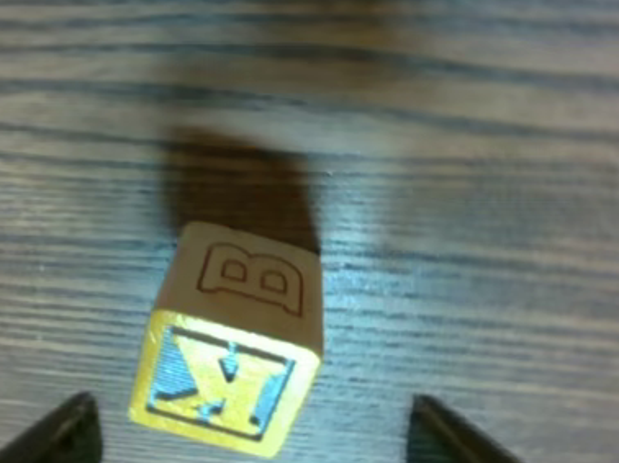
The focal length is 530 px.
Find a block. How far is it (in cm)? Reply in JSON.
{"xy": [234, 342], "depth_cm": 9.0}
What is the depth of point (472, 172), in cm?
10.1
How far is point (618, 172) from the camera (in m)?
0.098
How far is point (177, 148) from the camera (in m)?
0.104
